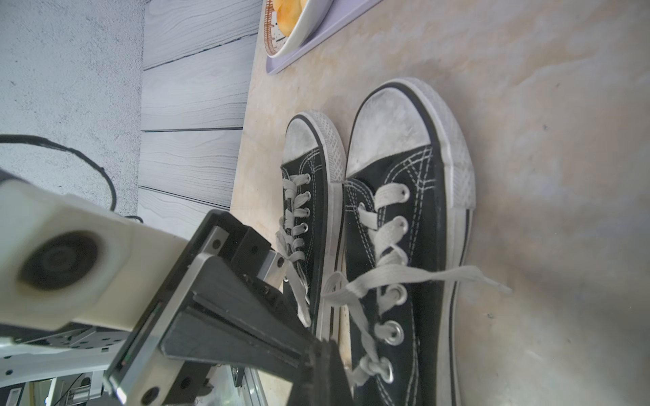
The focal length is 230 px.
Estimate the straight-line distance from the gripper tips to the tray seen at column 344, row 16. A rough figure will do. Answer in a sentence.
I estimate 0.28 meters.
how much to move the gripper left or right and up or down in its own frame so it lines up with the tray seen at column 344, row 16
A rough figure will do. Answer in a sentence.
The gripper should go 0.02 meters to the right and 0.15 meters up.
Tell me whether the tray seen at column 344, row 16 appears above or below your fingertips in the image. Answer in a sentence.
The tray seen at column 344, row 16 appears above the fingertips in the image.
